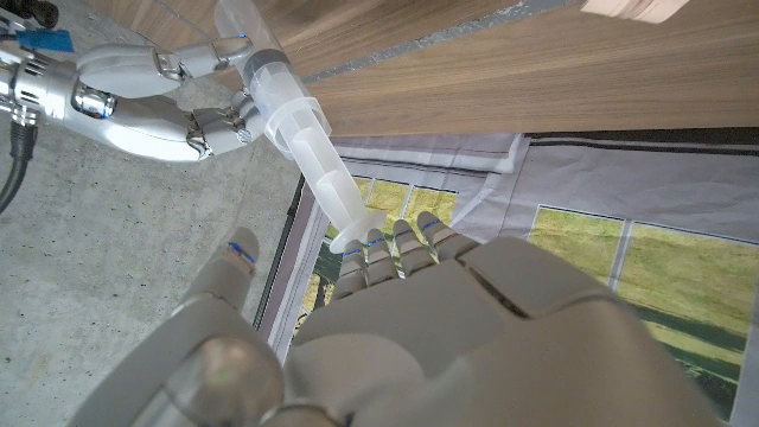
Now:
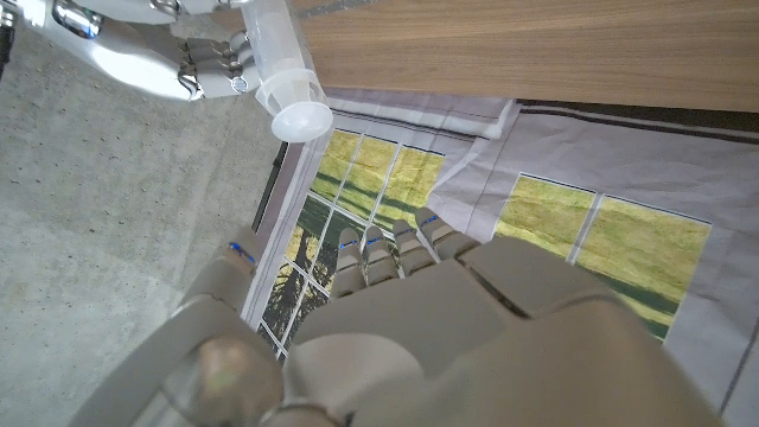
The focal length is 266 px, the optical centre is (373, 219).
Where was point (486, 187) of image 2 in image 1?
[505, 222]
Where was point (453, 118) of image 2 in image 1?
[462, 156]
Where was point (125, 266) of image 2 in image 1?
[145, 328]
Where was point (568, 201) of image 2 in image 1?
[595, 230]
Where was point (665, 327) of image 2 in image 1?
[737, 367]
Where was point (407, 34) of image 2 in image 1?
[411, 86]
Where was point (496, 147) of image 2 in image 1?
[510, 181]
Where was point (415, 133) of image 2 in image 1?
[426, 173]
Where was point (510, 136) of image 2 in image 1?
[523, 170]
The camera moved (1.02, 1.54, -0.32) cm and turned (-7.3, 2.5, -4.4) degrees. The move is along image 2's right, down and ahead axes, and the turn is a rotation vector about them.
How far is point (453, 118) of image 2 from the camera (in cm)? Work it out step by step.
In image 1: (462, 156)
Lens distortion: small
Without the rotation = (462, 156) rotated by (7.3, -2.5, 4.4) degrees = (458, 127)
Shift in y = 127 - 118 = 9 px, too small to triangulate
Depth: about 57.5 cm
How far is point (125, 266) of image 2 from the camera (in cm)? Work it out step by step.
In image 1: (145, 328)
Lens distortion: small, but non-square pixels can throw off triangulation
Depth: about 77.1 cm
